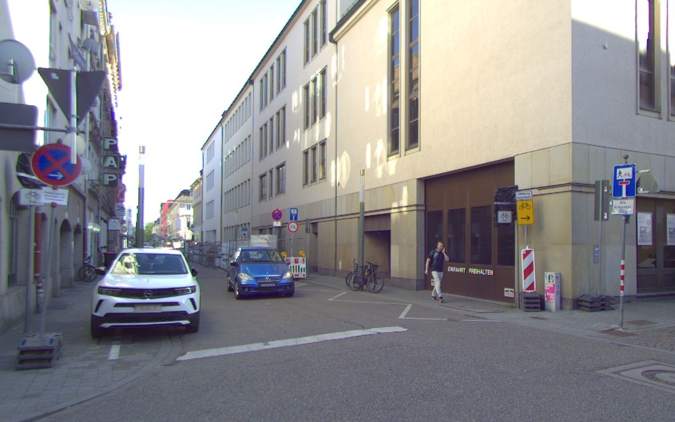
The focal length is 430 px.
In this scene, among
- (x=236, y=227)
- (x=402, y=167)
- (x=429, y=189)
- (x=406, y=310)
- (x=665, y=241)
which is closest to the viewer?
(x=406, y=310)

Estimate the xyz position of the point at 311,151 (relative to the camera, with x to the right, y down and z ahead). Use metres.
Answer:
(-1.53, -3.48, 26.86)

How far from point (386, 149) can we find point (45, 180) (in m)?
13.8

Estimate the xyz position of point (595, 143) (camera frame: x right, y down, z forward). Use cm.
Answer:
(664, -167, 1077)

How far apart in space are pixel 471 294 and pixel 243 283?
23.5ft

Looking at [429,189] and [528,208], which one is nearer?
[528,208]

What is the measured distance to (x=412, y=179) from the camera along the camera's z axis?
54.1 ft

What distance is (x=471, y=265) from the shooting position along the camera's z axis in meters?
13.9

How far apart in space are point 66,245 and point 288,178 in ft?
51.3

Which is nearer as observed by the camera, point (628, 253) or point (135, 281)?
point (135, 281)

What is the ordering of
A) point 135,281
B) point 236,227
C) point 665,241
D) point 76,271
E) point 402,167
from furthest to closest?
point 236,227 → point 76,271 → point 402,167 → point 665,241 → point 135,281

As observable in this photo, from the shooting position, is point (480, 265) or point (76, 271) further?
point (76, 271)

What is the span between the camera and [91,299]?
7.51 m

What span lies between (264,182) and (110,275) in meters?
28.0

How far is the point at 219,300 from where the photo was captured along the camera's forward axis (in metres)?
12.5

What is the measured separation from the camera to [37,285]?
10507 millimetres

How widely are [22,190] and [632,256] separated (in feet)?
46.2

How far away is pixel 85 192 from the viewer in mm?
21608

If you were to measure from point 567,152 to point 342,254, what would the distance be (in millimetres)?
13356

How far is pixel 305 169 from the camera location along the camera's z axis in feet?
88.8

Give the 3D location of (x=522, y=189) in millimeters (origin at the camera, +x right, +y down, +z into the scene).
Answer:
(4885, -547, 11156)

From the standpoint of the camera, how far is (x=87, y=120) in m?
22.1

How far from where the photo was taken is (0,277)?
8171 mm
